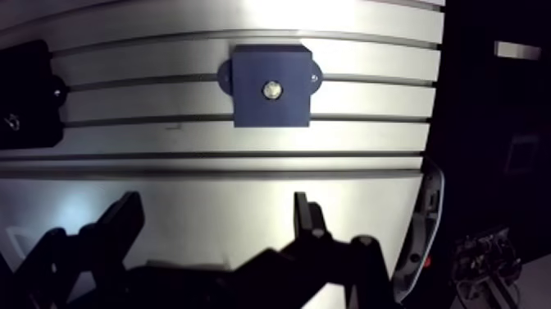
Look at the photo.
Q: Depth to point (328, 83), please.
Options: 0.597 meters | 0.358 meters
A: 0.358 meters
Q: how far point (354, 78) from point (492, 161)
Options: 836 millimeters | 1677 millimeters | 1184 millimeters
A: 1677 millimeters
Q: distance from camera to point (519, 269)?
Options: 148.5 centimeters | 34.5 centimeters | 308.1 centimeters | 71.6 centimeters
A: 148.5 centimeters
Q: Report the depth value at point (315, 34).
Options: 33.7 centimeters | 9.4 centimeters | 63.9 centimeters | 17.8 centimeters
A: 33.7 centimeters
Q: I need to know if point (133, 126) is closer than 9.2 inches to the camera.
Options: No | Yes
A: No
